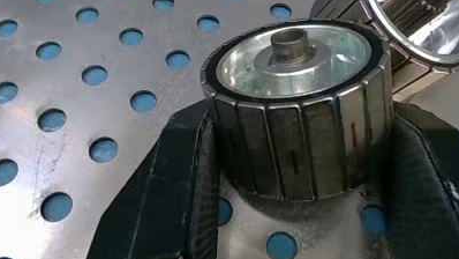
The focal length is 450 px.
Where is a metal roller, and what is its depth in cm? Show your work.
Pixel: (298, 91)
Edge pixels: (214, 121), (391, 99)
Apparent size = √((391 − 214)² + (121 − 99)²) = 178 px
Physical size ≈ 3.3 cm
Distance from the camera = focal length × physical size ÷ apparent size = 450 × 3.3 ÷ 178 = 8.3 cm
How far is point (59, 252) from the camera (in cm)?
9.0
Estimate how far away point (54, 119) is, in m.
0.108
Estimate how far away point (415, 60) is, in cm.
9.1
